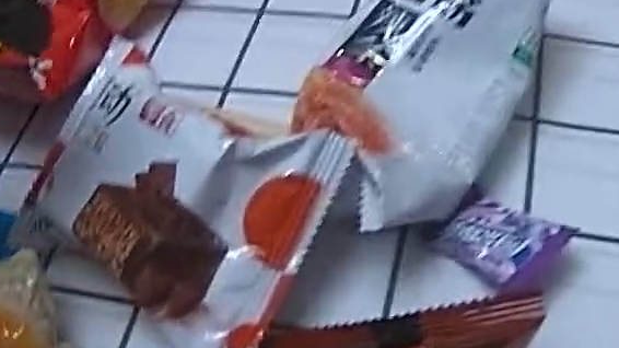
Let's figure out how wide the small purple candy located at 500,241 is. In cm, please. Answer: Roughly 2.4 cm
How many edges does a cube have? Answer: Twelve edges
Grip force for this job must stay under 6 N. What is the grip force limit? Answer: The grip force must stay under 6 N.
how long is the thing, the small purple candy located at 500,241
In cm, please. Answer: Roughly 3.7 cm
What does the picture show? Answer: Several wrapped snack packets lie on a white surface with a dark grid pattern.
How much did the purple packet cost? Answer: Can't tell from the photo
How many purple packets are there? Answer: Just one
